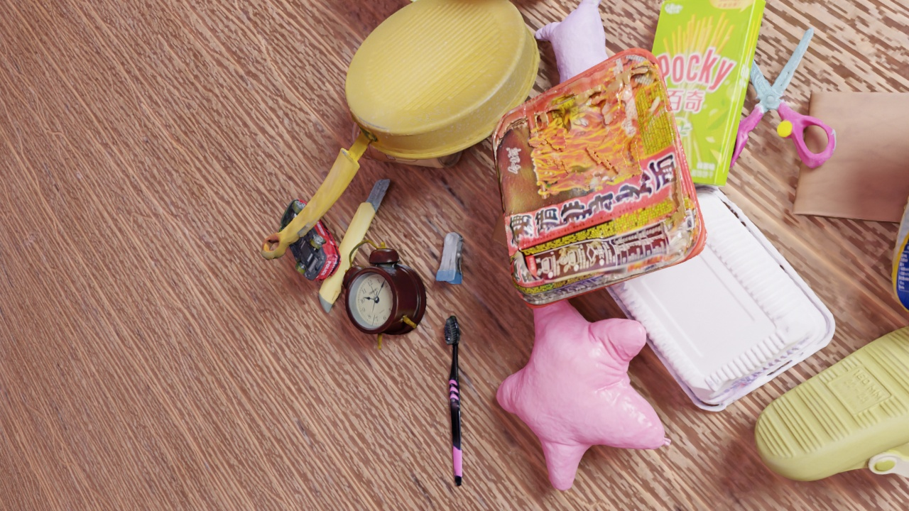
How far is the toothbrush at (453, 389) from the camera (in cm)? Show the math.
Edges: (452, 314), (454, 482)
True size across the line of sight ≈ 18.3 cm
Size in pixels = √((454 - 452)² + (482 - 314)²) = 168 px
Focal length ≈ 650 px
Distance from the camera = focal length · true size / size in pixels = 650 · 18.3 / 168 = 70.8 cm
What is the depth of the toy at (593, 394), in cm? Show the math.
Edges: (562, 299), (630, 448)
True size across the line of sight ≈ 15.1 cm
Size in pixels = √((630 - 562)² + (448 - 299)²) = 164 px
Distance from the camera = focal length · true size / size in pixels = 650 · 15.1 / 164 = 59.8 cm
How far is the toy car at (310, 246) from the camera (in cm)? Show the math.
Edges: (292, 200), (324, 279)
True size across the line of sight ≈ 10.6 cm
Size in pixels = √((324 - 292)² + (279 - 200)²) = 85 px
Distance from the camera = focal length · true size / size in pixels = 650 · 10.6 / 85 = 81.1 cm
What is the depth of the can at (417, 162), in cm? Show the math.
Edges: (352, 135), (456, 163)
True size across the line of sight ≈ 11.9 cm
Size in pixels = √((456 - 352)² + (163 - 135)²) = 108 px
Distance from the camera = focal length · true size / size in pixels = 650 · 11.9 / 108 = 71.6 cm
